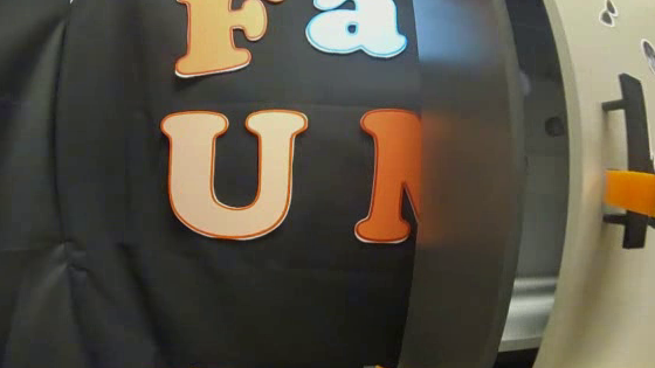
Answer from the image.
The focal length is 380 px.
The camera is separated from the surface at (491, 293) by 31.1 cm.
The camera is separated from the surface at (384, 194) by 72.1 cm.
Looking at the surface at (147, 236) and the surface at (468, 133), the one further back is the surface at (147, 236).
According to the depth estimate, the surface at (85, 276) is 70.1 cm from the camera.
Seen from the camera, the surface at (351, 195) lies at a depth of 73.4 cm.
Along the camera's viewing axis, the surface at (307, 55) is 77.7 cm out.
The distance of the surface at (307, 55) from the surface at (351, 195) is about 36.0 cm.
